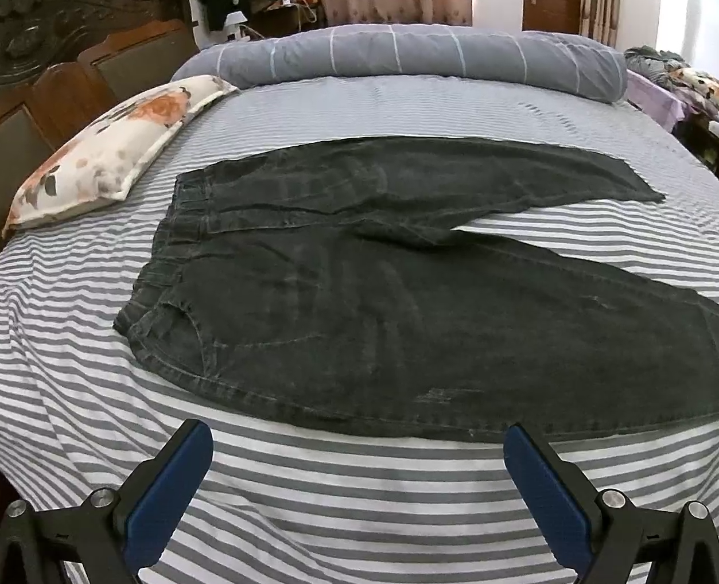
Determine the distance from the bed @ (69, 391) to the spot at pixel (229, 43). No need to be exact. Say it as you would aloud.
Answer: Forty-seven inches.
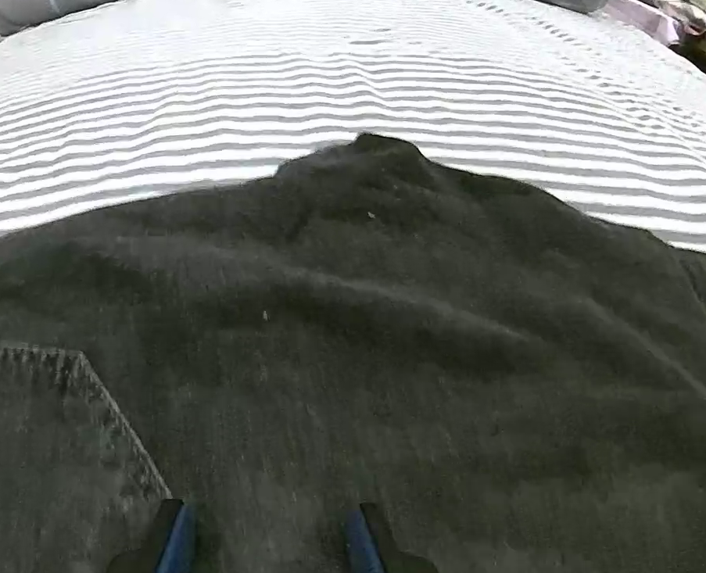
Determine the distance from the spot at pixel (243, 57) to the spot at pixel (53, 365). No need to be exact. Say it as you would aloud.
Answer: Thirteen inches.
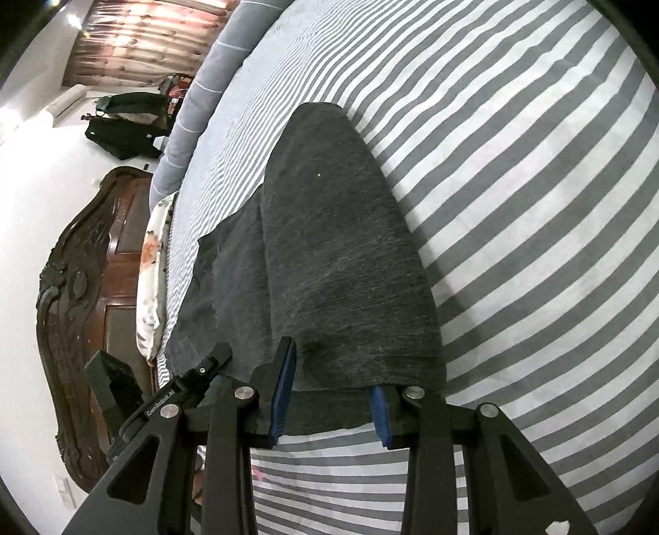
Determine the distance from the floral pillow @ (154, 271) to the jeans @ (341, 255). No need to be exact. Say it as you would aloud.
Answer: Thirty-three inches.
